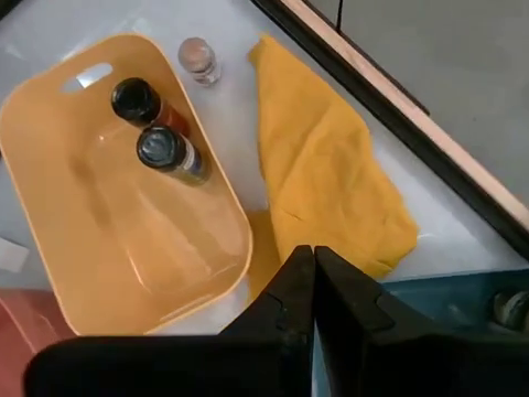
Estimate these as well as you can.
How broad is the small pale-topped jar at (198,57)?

4.0cm

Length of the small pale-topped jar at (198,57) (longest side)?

6.2cm

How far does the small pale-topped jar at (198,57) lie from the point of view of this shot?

40.7cm

